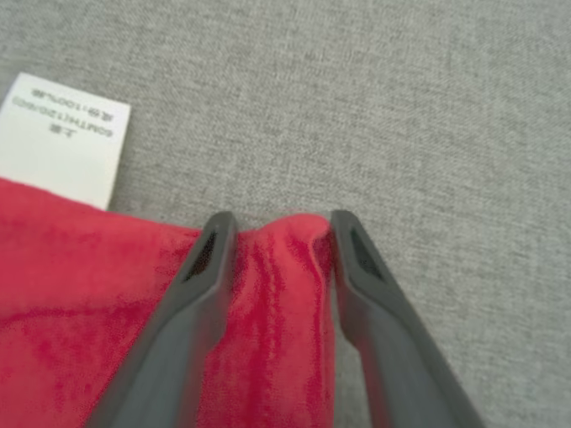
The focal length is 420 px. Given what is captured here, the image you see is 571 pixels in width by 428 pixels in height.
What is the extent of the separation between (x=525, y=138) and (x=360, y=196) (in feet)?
0.182

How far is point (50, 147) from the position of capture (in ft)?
0.314

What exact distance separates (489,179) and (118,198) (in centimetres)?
9.8

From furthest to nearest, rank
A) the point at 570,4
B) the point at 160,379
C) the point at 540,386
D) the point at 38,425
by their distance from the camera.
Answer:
the point at 570,4 → the point at 540,386 → the point at 38,425 → the point at 160,379

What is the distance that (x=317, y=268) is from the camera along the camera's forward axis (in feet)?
0.306

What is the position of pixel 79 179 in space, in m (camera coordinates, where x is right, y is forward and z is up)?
(-0.048, 0.094, 0.008)

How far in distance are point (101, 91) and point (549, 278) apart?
12.7 centimetres

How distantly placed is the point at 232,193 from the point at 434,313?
0.057 meters

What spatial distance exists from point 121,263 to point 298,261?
3.9 cm

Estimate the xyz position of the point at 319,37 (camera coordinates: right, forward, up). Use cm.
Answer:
(1.0, 12.2, 5.3)

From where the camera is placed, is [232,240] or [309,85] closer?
[232,240]

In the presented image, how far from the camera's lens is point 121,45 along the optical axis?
11.0cm

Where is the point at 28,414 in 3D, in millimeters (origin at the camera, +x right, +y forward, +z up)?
(-52, 82, -40)

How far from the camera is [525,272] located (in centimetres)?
11.0

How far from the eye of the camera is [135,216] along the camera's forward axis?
98mm

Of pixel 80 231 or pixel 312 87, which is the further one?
pixel 312 87

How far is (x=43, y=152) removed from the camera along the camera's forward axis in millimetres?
95

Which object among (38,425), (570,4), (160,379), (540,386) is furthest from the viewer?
(570,4)

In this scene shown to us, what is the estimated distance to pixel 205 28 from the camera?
0.116 m

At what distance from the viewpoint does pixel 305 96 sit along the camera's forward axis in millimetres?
114

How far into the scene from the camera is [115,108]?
103mm

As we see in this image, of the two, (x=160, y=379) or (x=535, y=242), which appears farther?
(x=535, y=242)

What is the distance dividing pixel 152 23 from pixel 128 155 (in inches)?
1.67
